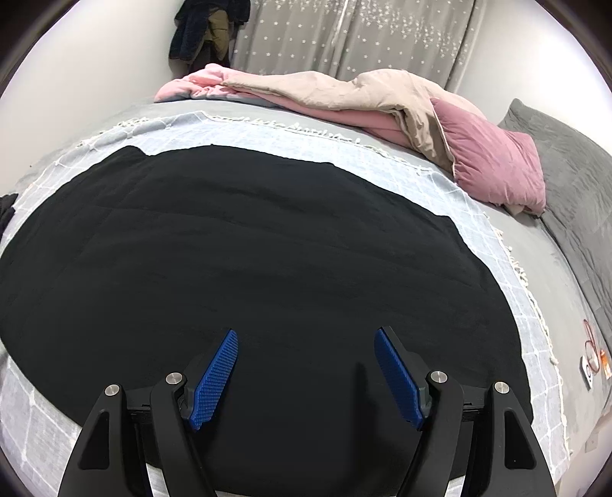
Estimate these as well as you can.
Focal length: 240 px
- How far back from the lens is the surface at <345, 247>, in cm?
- 21.2 centimetres.
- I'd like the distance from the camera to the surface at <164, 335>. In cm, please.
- 12.0 centimetres.
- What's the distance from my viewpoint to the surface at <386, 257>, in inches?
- 8.6 inches.
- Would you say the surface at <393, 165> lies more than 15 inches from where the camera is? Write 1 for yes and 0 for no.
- 1
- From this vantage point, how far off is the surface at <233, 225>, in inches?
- 7.9 inches.
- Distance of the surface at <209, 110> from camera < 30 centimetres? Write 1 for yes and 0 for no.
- 0
